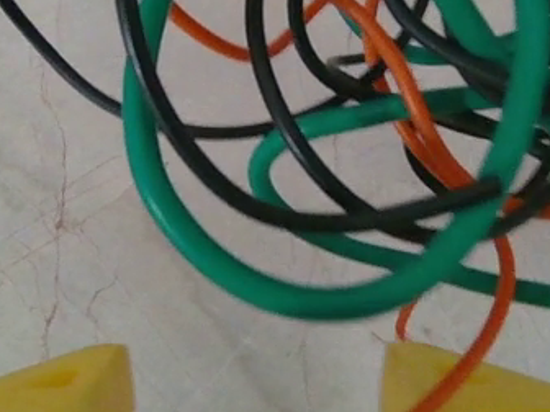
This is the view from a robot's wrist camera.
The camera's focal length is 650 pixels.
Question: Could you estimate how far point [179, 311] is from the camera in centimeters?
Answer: 14.7

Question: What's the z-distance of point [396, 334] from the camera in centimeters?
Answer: 15.1

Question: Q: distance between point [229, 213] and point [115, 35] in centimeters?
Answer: 6.1

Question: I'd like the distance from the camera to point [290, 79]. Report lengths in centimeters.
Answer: 17.4

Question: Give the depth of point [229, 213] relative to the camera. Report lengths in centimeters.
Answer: 15.7

